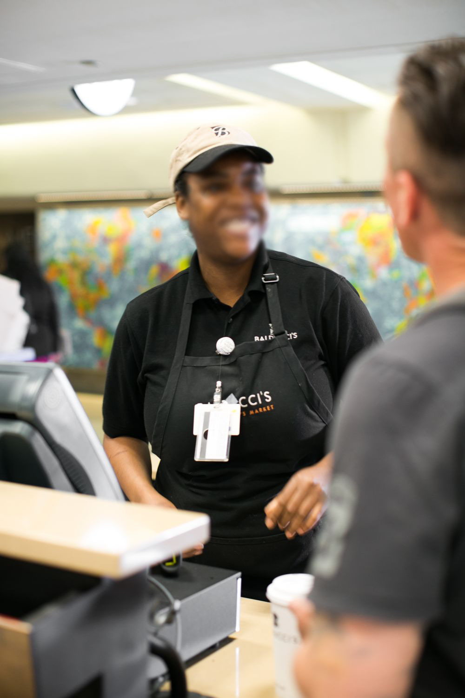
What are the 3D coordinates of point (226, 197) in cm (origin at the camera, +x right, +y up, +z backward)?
(-1, 25, -124)

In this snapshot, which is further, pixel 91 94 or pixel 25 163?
pixel 25 163

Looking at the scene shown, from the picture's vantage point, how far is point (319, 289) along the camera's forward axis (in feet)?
5.78

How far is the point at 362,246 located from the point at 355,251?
0.26ft

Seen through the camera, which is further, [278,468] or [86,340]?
[86,340]

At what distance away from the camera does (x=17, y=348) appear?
6.11 metres

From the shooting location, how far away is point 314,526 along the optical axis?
5.89 feet

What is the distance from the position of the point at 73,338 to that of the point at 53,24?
574 cm

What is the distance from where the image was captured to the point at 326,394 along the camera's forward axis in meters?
1.76

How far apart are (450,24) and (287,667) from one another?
371 centimetres

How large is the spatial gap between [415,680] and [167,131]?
739 centimetres

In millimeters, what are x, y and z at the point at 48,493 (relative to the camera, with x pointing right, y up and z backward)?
(-287, -224, -1155)

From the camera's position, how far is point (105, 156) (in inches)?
320

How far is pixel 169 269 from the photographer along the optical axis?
28.0 ft

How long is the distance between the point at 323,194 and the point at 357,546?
7.06 meters

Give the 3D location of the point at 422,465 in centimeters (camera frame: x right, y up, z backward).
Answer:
(17, -10, -65)

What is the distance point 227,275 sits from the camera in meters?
1.75

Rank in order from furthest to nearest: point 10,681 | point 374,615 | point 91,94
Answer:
point 91,94, point 10,681, point 374,615

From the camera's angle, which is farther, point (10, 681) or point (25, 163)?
point (25, 163)

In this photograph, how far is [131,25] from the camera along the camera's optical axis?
149 inches

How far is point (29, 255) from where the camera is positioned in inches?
299

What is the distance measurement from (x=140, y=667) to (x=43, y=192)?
8320 millimetres

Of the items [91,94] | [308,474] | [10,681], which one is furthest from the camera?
[91,94]
